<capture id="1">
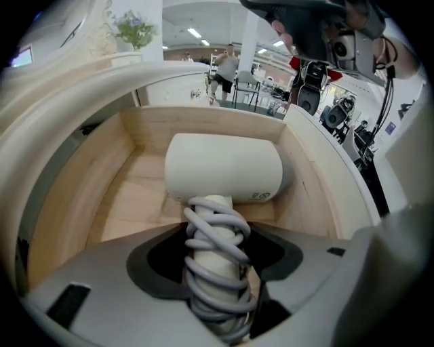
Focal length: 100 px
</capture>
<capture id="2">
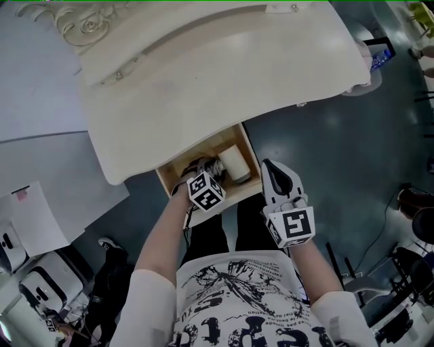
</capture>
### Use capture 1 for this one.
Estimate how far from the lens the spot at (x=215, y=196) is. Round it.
4 inches

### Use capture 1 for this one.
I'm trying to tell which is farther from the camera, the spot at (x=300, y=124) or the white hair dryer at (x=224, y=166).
the spot at (x=300, y=124)

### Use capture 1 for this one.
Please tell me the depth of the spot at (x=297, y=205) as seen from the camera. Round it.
3 inches

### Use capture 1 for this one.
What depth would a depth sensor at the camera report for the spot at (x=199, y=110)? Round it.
5 inches

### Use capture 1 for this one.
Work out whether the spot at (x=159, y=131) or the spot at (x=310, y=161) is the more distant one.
the spot at (x=159, y=131)

